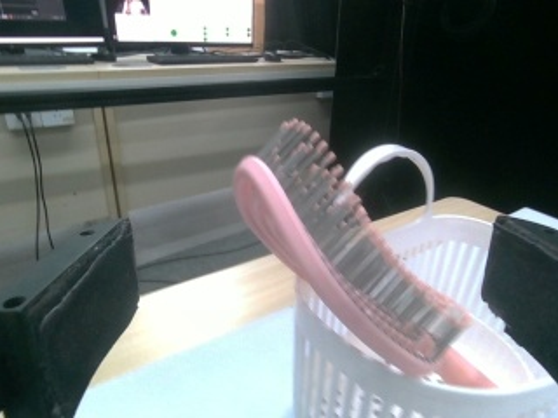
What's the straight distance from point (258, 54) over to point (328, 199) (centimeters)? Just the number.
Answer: 172.4
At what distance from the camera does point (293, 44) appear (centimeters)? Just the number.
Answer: 197.7
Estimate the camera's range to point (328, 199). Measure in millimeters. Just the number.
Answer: 128
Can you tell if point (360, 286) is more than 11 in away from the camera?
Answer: No.
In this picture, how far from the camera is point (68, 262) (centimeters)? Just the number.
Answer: 7.1
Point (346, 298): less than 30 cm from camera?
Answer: Yes.
